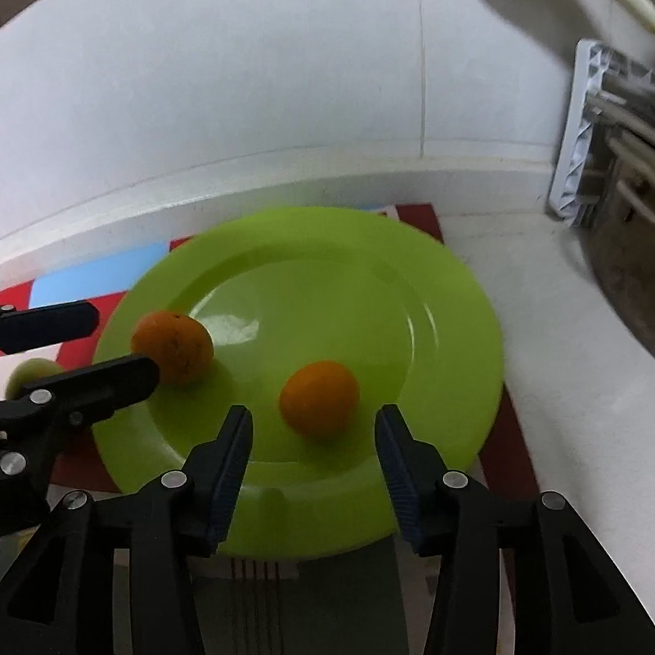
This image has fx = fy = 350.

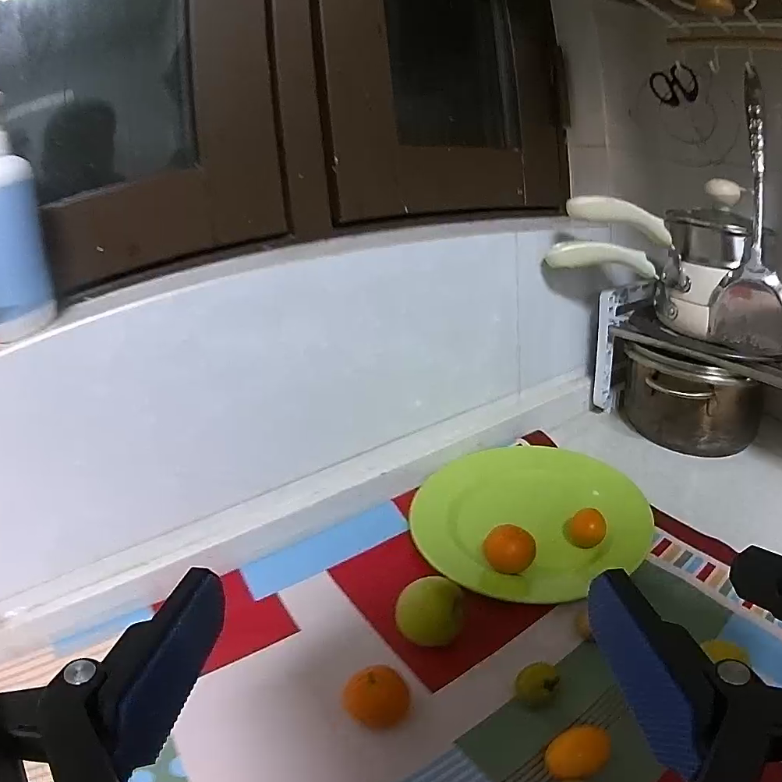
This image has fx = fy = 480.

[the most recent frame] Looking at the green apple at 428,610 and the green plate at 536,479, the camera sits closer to the green apple.
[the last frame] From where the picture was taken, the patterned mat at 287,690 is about 11.5 in away.
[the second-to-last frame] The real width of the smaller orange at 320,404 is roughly 1.2 in.
